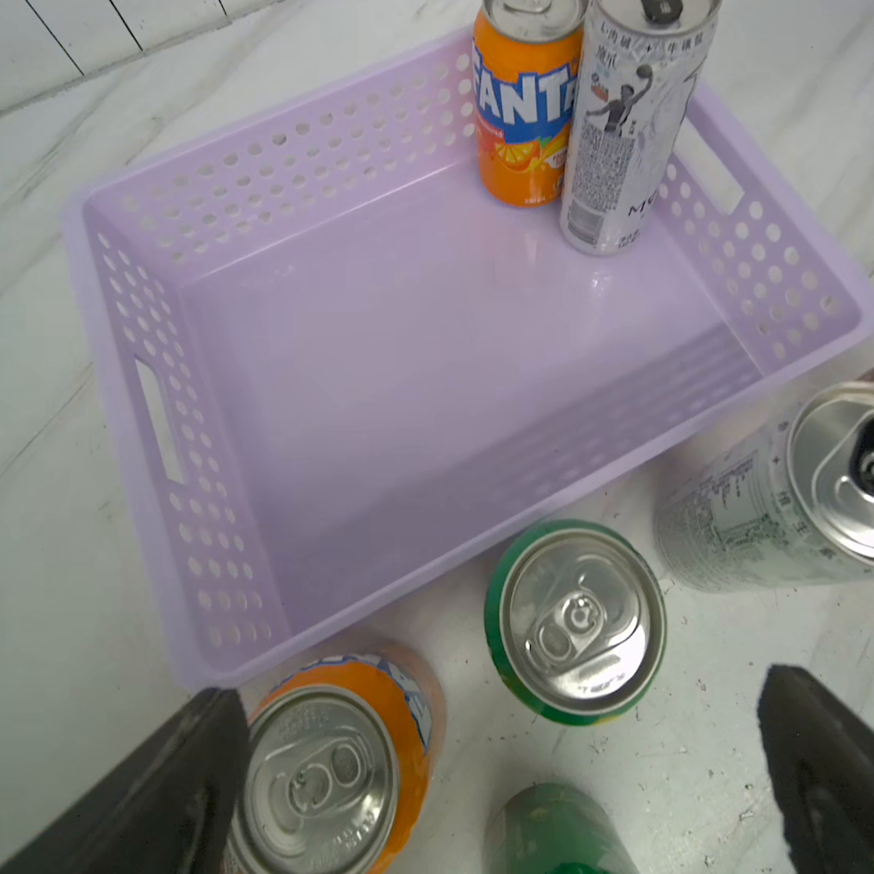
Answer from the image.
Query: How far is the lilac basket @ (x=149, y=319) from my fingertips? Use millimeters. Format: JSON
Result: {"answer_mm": 279}
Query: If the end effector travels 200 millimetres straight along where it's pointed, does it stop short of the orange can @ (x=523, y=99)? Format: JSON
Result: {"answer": true}
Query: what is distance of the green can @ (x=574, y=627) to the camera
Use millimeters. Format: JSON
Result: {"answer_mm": 172}
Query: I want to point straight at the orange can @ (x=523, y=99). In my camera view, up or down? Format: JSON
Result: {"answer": "up"}
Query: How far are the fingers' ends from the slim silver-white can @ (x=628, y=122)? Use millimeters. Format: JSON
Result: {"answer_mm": 243}
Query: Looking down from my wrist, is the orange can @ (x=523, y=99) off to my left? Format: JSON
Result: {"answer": false}
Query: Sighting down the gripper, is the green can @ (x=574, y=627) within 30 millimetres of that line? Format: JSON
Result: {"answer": false}
